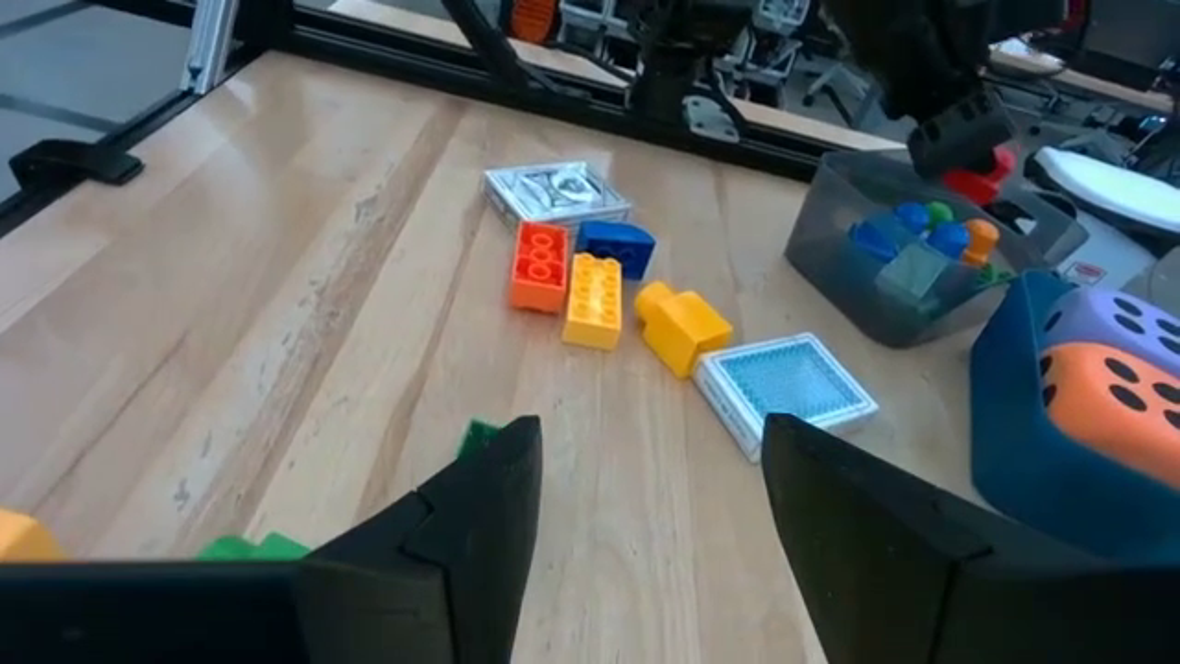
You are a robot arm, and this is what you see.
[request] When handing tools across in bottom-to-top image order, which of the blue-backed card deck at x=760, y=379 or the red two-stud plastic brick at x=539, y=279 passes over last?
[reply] The red two-stud plastic brick.
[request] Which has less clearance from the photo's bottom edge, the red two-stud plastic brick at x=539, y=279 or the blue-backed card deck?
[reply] The blue-backed card deck.
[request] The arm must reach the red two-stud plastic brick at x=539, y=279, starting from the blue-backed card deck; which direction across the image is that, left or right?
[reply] Left.
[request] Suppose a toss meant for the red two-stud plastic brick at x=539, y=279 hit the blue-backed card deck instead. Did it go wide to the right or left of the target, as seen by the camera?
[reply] Right.
